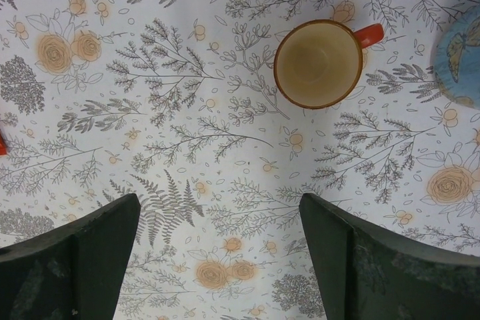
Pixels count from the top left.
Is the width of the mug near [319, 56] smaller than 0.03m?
no
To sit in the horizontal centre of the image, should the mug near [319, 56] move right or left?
left
